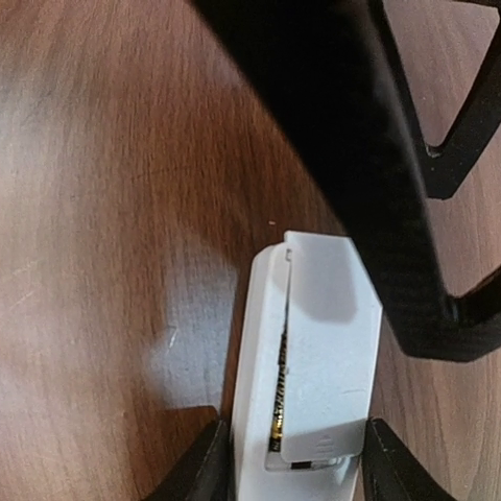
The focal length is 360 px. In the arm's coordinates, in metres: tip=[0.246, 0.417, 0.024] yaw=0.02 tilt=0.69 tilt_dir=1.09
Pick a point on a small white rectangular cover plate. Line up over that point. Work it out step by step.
Small white rectangular cover plate: pixel (332, 346)
Spot straight below the gripper: (295, 438)
Error right in the picture ≈ 0.006 m
Error up in the picture ≈ 0.028 m
Picture right, in the arm's axes = (cos(yaw), sin(yaw)) = (cos(0.02), sin(0.02)) = (1.000, 0.020)
Picture up, in the arm's axes = (-sin(yaw), cos(yaw)) = (-0.020, 1.000)
Move = error right × picture right + error up × picture up = 0.006 × (1.000, 0.020) + 0.028 × (-0.020, 1.000) = (0.005, 0.028) m
New position = tip + move = (0.246, 0.417) + (0.005, 0.028) = (0.251, 0.445) m
Length of the move = √(0.005² + 0.028²) = 0.028 m
Lined up to begin with (within 0.02 m)? 0.028 ≥ 0.02, so no
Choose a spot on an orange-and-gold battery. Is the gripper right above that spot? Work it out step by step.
Orange-and-gold battery: pixel (280, 391)
Spot straight below the gripper: (295, 438)
Error right in the picture ≈ -0.008 m
Error up in the picture ≈ 0.016 m
Picture right, in the arm's axes = (cos(yaw), sin(yaw)) = (cos(0.02), sin(0.02)) = (1.000, 0.020)
Picture up, in the arm's axes = (-sin(yaw), cos(yaw)) = (-0.020, 1.000)
Move = error right × picture right + error up × picture up = -0.008 × (1.000, 0.020) + 0.016 × (-0.020, 1.000) = (-0.008, 0.016) m
New position = tip + move = (0.246, 0.417) + (-0.008, 0.016) = (0.238, 0.433) m
Length of the move = √((-0.008)² + 0.016²) = 0.018 m
Lined up (within 0.02 m)? 0.018 < 0.02, so yes
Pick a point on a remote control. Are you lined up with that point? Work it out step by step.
Remote control: pixel (255, 346)
Spot straight below the gripper: (295, 438)
Error right in the picture ≈ -0.013 m
Error up in the picture ≈ 0.028 m
Picture right, in the arm's axes = (cos(yaw), sin(yaw)) = (cos(0.02), sin(0.02)) = (1.000, 0.020)
Picture up, in the arm's axes = (-sin(yaw), cos(yaw)) = (-0.020, 1.000)
Move = error right × picture right + error up × picture up = -0.013 × (1.000, 0.020) + 0.028 × (-0.020, 1.000) = (-0.014, 0.028) m
New position = tip + move = (0.246, 0.417) + (-0.014, 0.028) = (0.232, 0.445) m
Length of the move = √((-0.014)² + 0.028²) = 0.031 m
Lined up (within 0.02 m)? 0.031 ≥ 0.02, so no
